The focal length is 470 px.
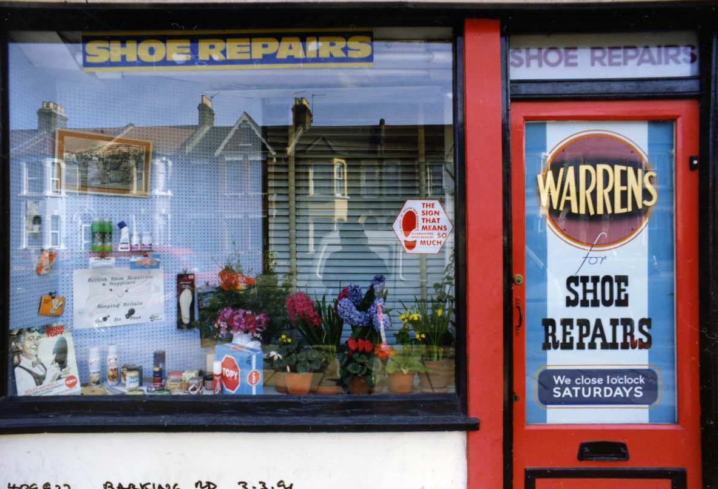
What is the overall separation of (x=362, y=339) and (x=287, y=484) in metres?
1.00

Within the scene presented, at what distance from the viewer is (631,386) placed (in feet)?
9.65

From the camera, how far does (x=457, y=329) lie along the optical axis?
9.53 feet

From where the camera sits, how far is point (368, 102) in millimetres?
3718

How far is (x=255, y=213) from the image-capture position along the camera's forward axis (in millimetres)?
3945

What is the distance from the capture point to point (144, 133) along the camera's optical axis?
12.3 ft

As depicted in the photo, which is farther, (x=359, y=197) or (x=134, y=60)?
(x=359, y=197)

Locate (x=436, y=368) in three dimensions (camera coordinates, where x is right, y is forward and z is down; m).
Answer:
(0.51, 3.13, 0.83)

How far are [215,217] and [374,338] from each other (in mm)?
1655

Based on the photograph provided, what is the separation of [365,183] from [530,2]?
1.83m

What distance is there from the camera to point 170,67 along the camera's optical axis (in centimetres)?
323

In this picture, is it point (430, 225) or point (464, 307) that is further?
point (430, 225)

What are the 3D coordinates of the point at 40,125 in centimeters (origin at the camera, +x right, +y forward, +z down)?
(-228, 335, -85)

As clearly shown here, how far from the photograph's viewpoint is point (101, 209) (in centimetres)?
359

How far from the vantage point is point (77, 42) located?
317 cm

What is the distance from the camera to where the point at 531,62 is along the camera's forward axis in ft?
9.56

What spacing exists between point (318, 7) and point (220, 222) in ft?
6.09

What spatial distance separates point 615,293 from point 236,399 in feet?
8.16

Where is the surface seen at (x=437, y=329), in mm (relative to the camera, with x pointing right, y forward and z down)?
(540, 3235, 588)

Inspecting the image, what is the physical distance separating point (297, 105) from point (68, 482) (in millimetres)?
2968

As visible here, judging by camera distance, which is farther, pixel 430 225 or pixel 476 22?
pixel 430 225
